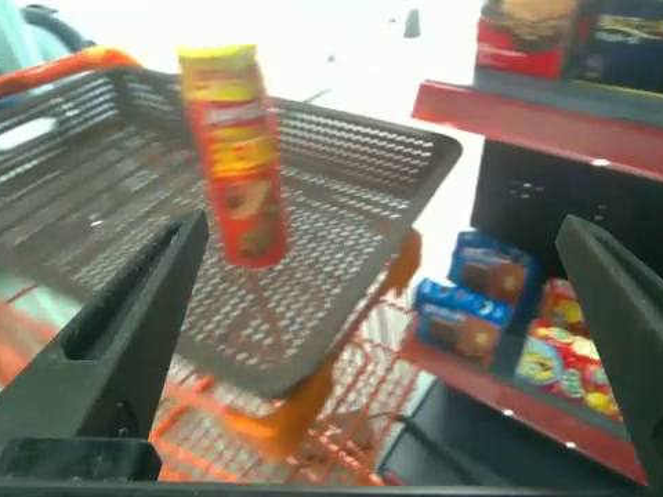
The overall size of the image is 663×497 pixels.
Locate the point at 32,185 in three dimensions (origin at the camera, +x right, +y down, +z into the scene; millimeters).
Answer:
(-363, -76, 559)

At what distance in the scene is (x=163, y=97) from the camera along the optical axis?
0.631 meters

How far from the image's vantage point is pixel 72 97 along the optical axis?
61.3cm

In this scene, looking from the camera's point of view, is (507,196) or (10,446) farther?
(507,196)

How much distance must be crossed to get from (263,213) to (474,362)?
1.469 feet

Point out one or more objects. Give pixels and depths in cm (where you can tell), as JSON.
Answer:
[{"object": "orange cart", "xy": [250, 413]}, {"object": "red chip can", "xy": [234, 152], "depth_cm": 35.2}, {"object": "brown mesh basket", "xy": [368, 269]}]

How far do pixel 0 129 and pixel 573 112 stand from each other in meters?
0.635

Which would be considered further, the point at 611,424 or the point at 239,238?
the point at 611,424

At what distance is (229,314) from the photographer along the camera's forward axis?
0.405 metres

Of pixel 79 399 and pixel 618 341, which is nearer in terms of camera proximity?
pixel 79 399

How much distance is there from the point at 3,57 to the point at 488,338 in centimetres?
160.1

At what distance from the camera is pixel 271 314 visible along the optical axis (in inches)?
15.81

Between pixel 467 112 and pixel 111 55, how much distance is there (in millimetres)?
500

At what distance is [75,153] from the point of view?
60.9 centimetres

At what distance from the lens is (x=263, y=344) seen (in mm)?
378

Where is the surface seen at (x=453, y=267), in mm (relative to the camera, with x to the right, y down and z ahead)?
(204, 31, 752)

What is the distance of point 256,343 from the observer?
1.245 ft

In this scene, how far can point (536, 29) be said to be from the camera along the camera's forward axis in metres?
0.444
